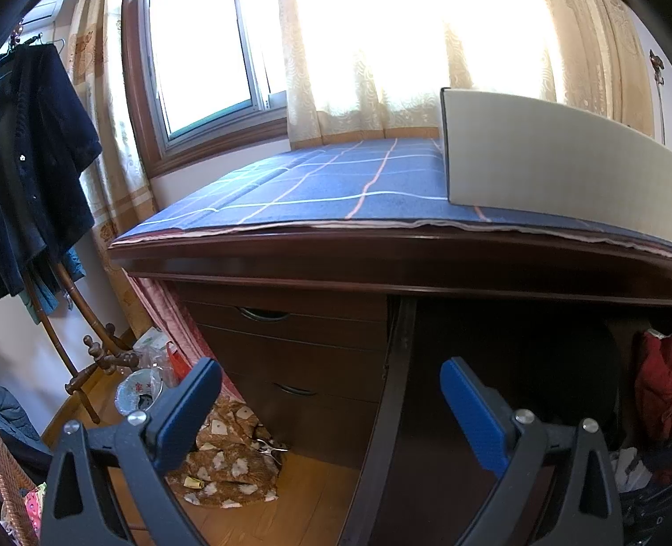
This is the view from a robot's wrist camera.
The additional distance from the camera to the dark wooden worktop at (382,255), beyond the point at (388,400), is 3 centimeters.
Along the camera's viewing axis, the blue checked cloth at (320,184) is 27 centimeters out.
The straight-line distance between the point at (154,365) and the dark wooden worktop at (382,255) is 103 centimeters.
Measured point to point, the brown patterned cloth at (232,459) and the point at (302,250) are 70 centimeters apart.
